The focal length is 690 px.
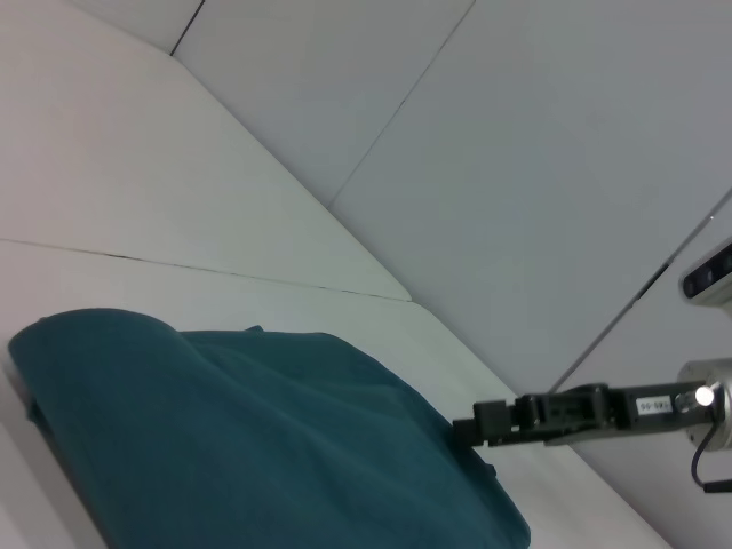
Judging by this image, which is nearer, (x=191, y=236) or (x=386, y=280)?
(x=191, y=236)

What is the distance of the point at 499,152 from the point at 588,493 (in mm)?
389

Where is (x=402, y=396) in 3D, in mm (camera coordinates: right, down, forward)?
(30, 81, 478)

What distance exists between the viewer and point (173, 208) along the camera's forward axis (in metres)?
0.58

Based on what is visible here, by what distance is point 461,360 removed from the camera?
757 millimetres

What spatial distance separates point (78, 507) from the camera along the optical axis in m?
0.27

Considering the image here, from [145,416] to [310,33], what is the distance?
0.80 metres

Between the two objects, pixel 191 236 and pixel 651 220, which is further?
pixel 651 220

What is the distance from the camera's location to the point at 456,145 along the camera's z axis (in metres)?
0.85

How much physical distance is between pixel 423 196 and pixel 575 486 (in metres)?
0.39

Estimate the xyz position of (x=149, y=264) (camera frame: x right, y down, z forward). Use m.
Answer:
(-0.140, -0.010, 0.469)

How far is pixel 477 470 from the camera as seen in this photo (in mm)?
470

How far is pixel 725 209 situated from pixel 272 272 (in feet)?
1.49

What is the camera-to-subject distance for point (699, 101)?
0.72 meters

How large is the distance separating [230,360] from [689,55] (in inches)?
23.64

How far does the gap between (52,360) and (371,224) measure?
64.5 centimetres

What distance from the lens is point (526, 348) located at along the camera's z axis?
2.593ft

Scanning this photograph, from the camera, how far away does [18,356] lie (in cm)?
29.0

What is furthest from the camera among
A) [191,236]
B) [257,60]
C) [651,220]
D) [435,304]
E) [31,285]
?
[257,60]

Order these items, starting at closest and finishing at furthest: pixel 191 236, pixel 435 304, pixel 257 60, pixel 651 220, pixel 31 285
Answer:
1. pixel 31 285
2. pixel 191 236
3. pixel 651 220
4. pixel 435 304
5. pixel 257 60

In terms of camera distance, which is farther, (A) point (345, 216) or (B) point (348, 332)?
(A) point (345, 216)

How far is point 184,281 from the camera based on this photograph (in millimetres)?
482

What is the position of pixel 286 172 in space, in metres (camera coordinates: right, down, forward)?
(-0.099, -0.147, 0.956)
